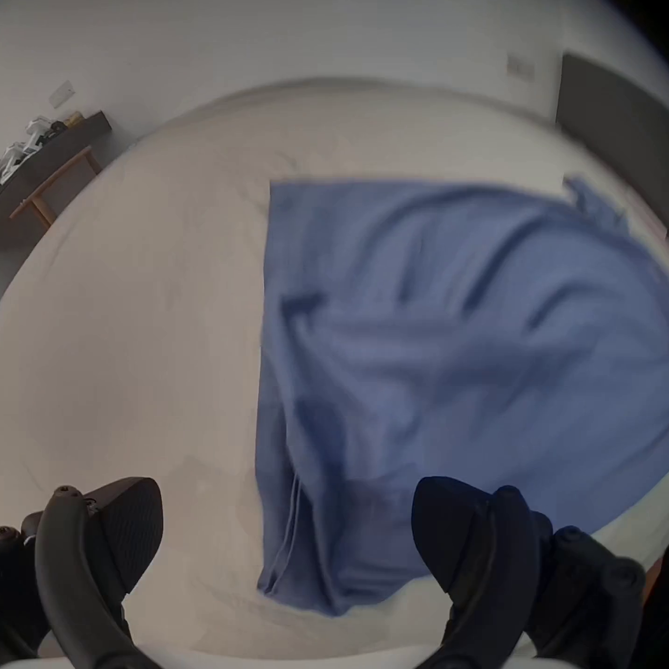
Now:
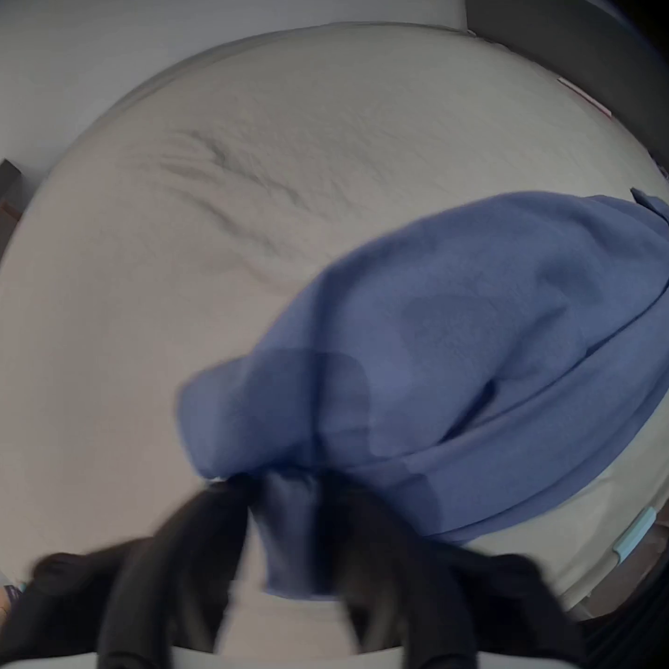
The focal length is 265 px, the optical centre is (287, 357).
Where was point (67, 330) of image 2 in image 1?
[127, 293]
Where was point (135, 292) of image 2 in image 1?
[206, 286]
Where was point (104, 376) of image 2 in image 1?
[154, 346]
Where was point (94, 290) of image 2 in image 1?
[166, 268]
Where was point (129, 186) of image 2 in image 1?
[221, 188]
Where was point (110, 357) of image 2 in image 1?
[166, 333]
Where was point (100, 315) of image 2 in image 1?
[165, 293]
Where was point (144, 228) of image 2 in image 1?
[229, 234]
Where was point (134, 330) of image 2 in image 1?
[197, 318]
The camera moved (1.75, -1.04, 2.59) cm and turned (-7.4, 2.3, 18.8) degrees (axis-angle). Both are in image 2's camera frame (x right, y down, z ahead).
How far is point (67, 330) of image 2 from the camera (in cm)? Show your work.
Same point in image 1: (127, 293)
Lens distortion: too large to triangulate
Estimated depth ≈ 18.8 cm
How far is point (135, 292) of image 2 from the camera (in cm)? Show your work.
Same point in image 1: (206, 286)
Lens distortion: too large to triangulate
Estimated depth ≈ 17.0 cm
